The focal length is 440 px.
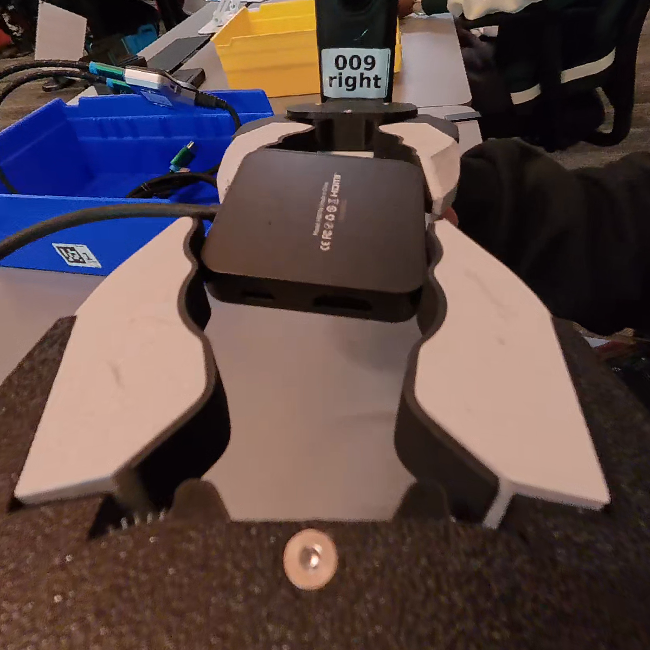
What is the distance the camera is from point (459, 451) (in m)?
0.069

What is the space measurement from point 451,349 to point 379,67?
0.216m

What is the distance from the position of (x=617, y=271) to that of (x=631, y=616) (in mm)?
330

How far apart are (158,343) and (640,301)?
36.6 cm

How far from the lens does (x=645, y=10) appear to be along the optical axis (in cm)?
78.4

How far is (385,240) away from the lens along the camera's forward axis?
0.390 ft

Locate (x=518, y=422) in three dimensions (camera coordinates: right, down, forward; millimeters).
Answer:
(30, 14, 72)

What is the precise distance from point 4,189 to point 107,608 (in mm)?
552

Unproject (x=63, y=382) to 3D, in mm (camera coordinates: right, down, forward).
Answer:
(-45, 9, 75)

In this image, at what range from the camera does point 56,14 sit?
2568mm

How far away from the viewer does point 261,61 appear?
0.632 m

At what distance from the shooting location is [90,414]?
7.1cm

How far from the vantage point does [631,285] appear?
1.066 feet

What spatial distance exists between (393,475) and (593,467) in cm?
21.6

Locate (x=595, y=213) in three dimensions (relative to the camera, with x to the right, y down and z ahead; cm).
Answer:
(19.7, -8.5, 31.4)

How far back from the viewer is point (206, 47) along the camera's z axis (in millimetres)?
927

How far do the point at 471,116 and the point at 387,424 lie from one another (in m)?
0.437

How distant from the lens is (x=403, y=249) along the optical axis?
118 millimetres
